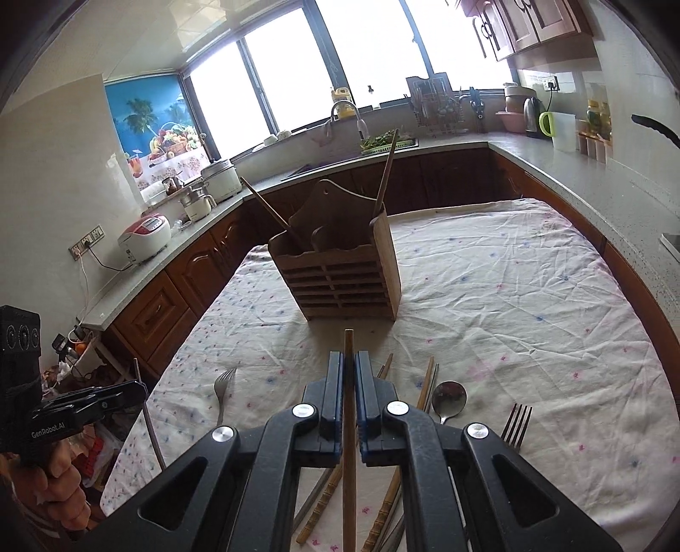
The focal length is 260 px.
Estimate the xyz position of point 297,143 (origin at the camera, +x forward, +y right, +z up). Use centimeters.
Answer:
(171.0, -36.0, 110.2)

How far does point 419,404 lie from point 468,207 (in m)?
0.461

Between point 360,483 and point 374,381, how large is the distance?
0.167 metres

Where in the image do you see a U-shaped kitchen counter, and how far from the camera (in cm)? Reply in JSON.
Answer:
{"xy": [552, 165], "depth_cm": 52.0}

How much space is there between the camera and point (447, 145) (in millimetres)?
1031

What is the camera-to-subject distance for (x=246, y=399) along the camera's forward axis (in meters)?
0.305

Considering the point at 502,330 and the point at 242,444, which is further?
the point at 502,330

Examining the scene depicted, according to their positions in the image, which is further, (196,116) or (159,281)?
(196,116)

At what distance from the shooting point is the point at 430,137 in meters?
1.300

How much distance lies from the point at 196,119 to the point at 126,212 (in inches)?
49.70

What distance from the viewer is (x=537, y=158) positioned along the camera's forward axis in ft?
1.976

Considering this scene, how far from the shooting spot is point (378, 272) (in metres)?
0.302

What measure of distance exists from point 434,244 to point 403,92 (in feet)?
5.434

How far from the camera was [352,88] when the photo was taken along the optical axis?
1.492 m

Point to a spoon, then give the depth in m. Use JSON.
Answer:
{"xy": [448, 397], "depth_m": 0.223}

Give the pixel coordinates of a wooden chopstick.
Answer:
[349,347]

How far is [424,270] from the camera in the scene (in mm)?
411

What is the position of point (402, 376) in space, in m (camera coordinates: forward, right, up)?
(0.272, 0.062, -0.094)

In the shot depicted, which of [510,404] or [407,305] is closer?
[510,404]

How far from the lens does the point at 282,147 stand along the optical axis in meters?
1.761
